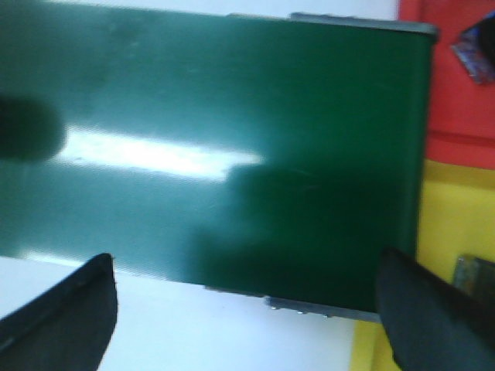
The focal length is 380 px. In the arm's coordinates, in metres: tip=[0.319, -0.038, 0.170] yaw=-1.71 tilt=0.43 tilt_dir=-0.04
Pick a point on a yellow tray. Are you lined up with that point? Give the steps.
Yellow tray: pixel (456, 216)
Spot straight below the gripper: (260, 247)
Gap right in the picture ≈ 0.133 m
Gap up in the picture ≈ 0.013 m
Picture right, in the arm's axes = (cos(yaw), sin(yaw)) = (cos(-1.71), sin(-1.71)) = (-0.139, -0.990)
Picture up, in the arm's axes = (-sin(yaw), cos(yaw)) = (0.990, -0.139)
Move = gap right × picture right + gap up × picture up = 0.133 × (-0.139, -0.990) + 0.013 × (0.990, -0.139) = (-0.006, -0.133) m
Goal = tip + move = (0.319, -0.038) + (-0.006, -0.133) = (0.313, -0.171) m
Distance to move = √((-0.006)² + (-0.133)²) = 0.133 m
Lined up (within 0.02 m)? 0.133 ≥ 0.02, so no
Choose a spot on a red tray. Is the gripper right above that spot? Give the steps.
Red tray: pixel (456, 93)
Spot straight below the gripper: (260, 247)
Gap right in the picture ≈ 0.136 m
Gap up in the picture ≈ 0.097 m
Picture right, in the arm's axes = (cos(yaw), sin(yaw)) = (cos(-1.71), sin(-1.71)) = (-0.139, -0.990)
Picture up, in the arm's axes = (-sin(yaw), cos(yaw)) = (0.990, -0.139)
Move = gap right × picture right + gap up × picture up = 0.136 × (-0.139, -0.990) + 0.097 × (0.990, -0.139) = (0.077, -0.148) m
Goal = tip + move = (0.319, -0.038) + (0.077, -0.148) = (0.396, -0.186) m
Distance to move = √(0.077² + (-0.148)²) = 0.167 m
Lined up (within 0.02 m)? 0.167 ≥ 0.02, so no
